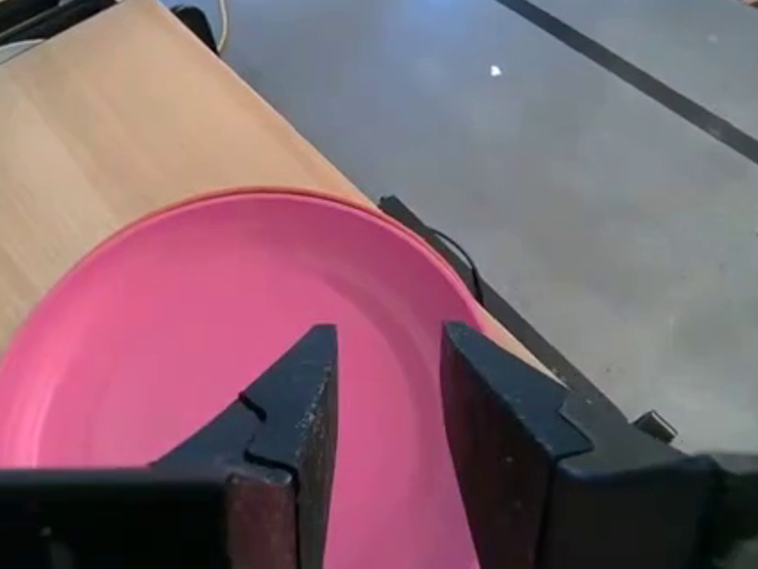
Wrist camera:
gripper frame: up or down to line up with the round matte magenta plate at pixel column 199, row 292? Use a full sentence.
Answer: To aim directly at the round matte magenta plate at pixel column 199, row 292, the end effector must shift, in its own frame, down.
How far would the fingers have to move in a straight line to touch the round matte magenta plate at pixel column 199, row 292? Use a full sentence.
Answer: Measured at the fingertips, my distance to the round matte magenta plate at pixel column 199, row 292 is 0.165 meters.
